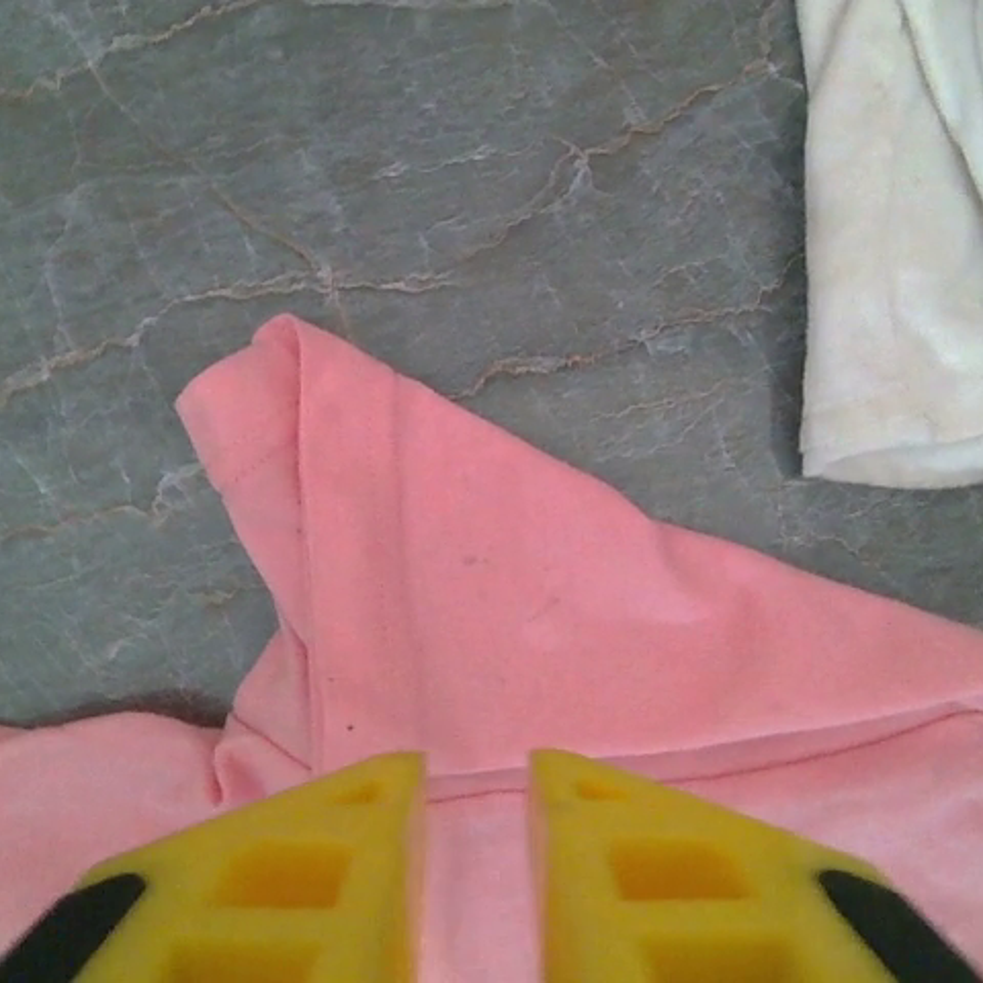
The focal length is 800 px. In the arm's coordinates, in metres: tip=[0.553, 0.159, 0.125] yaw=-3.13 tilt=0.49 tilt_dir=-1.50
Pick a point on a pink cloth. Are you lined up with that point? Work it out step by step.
Pink cloth: at (482, 605)
Going straight down, the gripper lands at: (489, 652)
Error right in the picture ≈ -0.002 m
Error up in the picture ≈ 0.011 m
Picture right, in the arm's axes = (cos(yaw), sin(yaw)) = (cos(-3.13), sin(-3.13)) = (-1.000, -0.012)
Picture up, in the arm's axes = (-sin(yaw), cos(yaw)) = (0.012, -1.000)
Move = error right × picture right + error up × picture up = -0.002 × (-1.000, -0.012) + 0.011 × (0.012, -1.000) = (0.002, -0.011) m
Goal = tip + move = (0.553, 0.159) + (0.002, -0.011) = (0.555, 0.148) m
Length of the move = √(0.002² + (-0.011)²) = 0.011 m
Lined up (within 0.02 m)? 0.011 < 0.02, so yes
